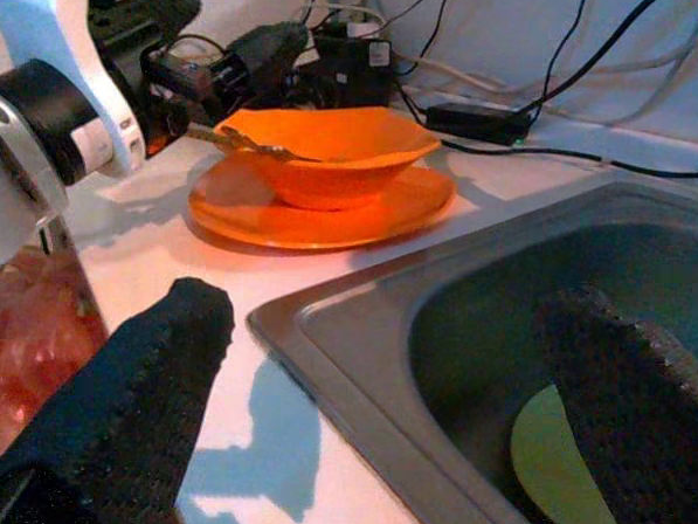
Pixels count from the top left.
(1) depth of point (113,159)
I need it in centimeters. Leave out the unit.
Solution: 22.1
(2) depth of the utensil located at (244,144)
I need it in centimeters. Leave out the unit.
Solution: 32.3
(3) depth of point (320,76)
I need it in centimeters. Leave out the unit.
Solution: 74.2
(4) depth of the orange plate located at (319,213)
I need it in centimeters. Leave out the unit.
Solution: 38.9
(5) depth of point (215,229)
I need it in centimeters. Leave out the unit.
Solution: 35.8
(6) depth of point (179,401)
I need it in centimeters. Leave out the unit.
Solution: 7.6
